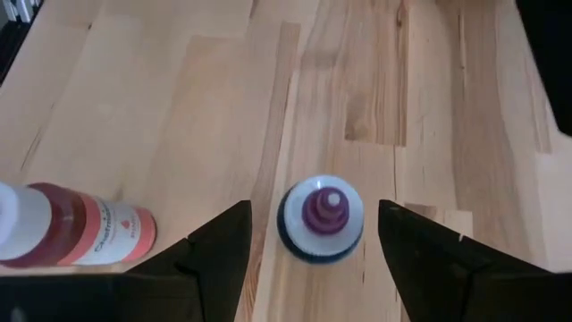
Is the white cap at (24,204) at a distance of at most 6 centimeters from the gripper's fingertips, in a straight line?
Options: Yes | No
No
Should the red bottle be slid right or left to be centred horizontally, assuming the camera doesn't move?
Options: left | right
right
